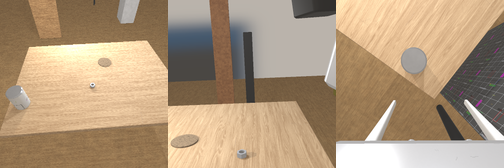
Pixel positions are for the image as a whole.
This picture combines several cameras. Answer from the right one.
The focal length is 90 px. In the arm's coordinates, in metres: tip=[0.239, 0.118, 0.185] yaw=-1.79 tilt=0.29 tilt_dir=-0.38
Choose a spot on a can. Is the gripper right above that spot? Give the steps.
Can: pixel (413, 60)
Spot straight below the gripper: (422, 80)
Gap right in the picture ≈ -0.027 m
Gap up in the picture ≈ 0.070 m
Picture right, in the arm's axes = (cos(yaw), sin(yaw)) = (cos(-1.79), sin(-1.79)) = (-0.217, -0.976)
Picture up, in the arm's axes = (-sin(yaw), cos(yaw)) = (0.976, -0.217)
Move = gap right × picture right + gap up × picture up = -0.027 × (-0.217, -0.976) + 0.070 × (0.976, -0.217) = (0.074, 0.011) m
Target = tip + move = (0.239, 0.118) + (0.074, 0.011) = (0.313, 0.129) m
Length of the move = √(0.074² + 0.011²) = 0.075 m
Lined up (within 0.02 m)? 0.075 ≥ 0.02, so no
